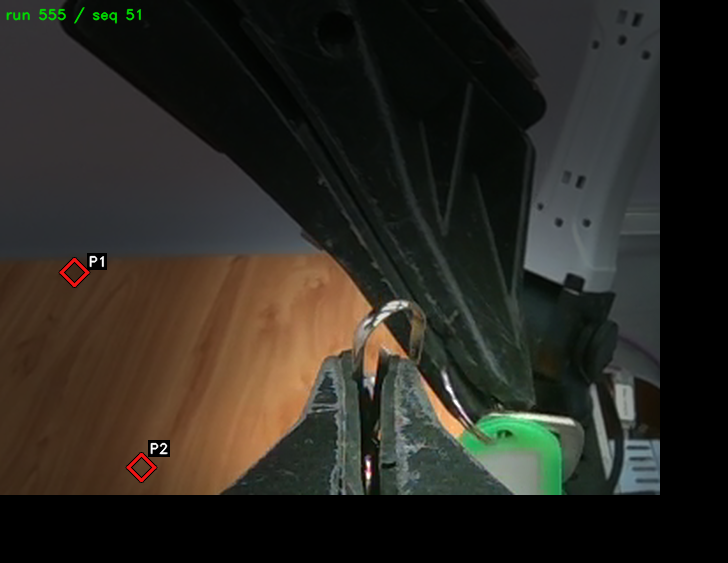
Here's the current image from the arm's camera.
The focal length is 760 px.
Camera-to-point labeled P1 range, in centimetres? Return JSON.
{"value_cm": 84.3}
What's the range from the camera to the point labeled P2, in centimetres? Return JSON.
{"value_cm": 60.7}
